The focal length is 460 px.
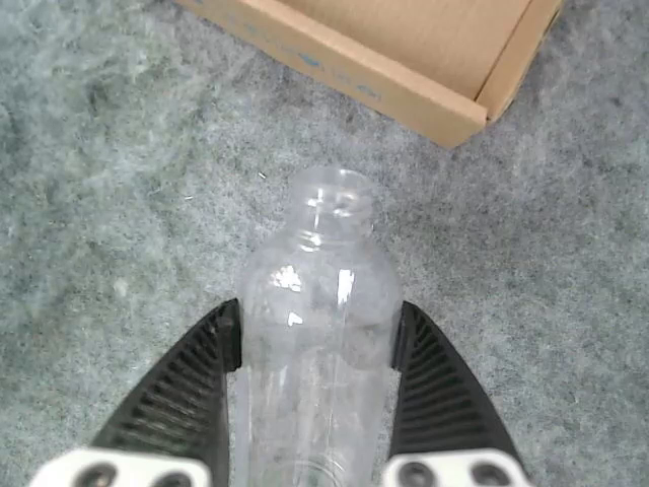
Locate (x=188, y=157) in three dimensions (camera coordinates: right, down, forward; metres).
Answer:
(-0.064, -0.038, 0.199)

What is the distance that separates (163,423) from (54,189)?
15.8cm

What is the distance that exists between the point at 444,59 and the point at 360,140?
1.90 inches

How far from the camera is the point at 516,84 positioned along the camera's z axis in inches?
5.56

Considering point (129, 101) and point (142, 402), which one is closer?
point (142, 402)

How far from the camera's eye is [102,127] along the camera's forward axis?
0.660 ft

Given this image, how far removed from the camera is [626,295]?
191 mm

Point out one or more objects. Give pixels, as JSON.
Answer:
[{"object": "clear bottle", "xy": [319, 273]}]

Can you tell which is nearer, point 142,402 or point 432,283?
point 142,402

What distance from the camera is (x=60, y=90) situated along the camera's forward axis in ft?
0.663

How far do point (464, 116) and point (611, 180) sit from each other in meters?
0.093

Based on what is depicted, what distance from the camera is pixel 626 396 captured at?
191mm

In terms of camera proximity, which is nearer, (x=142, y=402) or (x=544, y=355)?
(x=142, y=402)

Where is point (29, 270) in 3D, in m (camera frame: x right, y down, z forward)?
(-0.135, 0.012, 0.204)

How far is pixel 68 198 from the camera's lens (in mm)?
202

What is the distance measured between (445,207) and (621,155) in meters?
0.075

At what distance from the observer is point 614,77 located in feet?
0.627

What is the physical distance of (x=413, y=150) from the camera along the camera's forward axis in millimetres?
194
